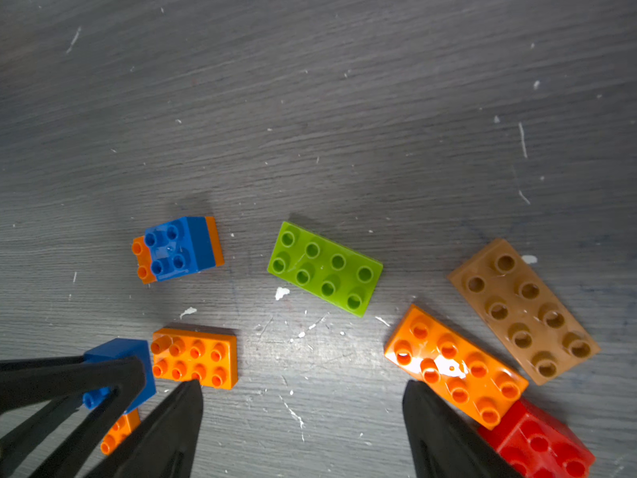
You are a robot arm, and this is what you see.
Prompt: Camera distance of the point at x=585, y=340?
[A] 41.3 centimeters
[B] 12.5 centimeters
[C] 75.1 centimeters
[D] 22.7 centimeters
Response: B

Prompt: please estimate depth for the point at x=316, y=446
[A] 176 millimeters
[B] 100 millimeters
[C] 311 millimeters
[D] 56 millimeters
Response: A

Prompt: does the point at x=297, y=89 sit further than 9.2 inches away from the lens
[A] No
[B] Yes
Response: A

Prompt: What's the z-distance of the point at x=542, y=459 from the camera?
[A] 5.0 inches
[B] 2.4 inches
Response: A

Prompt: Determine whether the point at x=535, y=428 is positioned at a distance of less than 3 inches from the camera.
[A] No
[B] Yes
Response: A

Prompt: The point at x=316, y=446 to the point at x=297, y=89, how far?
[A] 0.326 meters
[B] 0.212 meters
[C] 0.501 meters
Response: B

